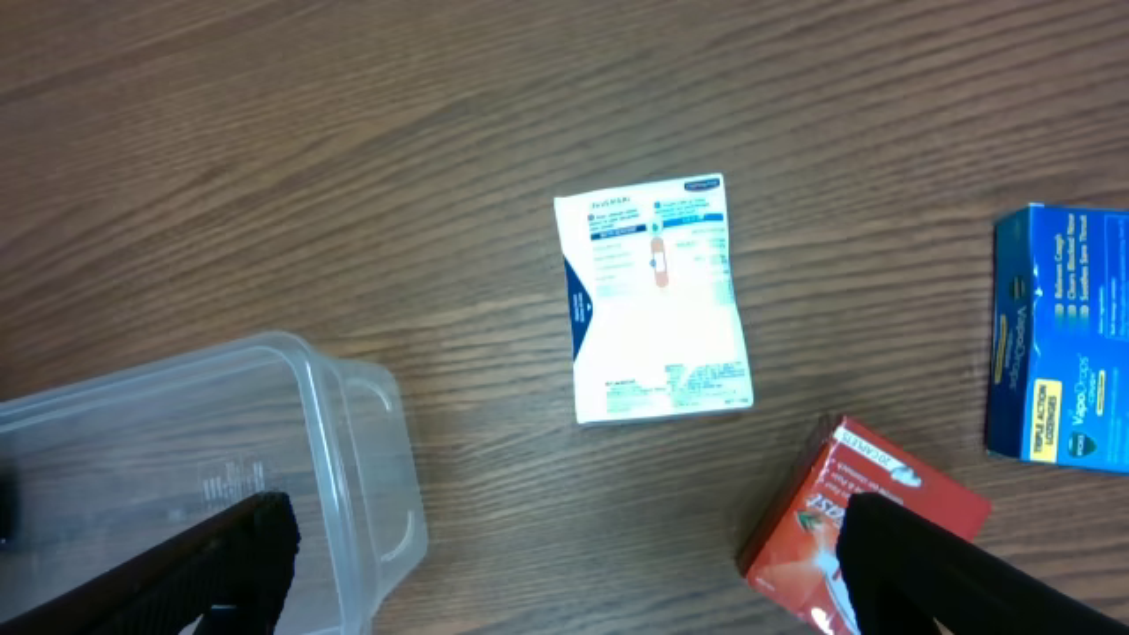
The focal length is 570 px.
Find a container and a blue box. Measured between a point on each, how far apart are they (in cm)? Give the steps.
Container: pixel (143, 447), depth ≈ 34.1 cm
Blue box: pixel (1061, 341), depth ≈ 24.2 cm
Offset across the image ≈ 47.0 cm
Depth offset = 34.1 - 24.2 = 9.9 cm
Distance = sqrt(offset across the image^2 + depth offset^2) = sqrt(47.0^2 + 9.9^2) = 48.0 cm
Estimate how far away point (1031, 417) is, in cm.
24.2
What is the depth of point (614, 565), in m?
0.292
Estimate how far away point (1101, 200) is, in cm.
27.2
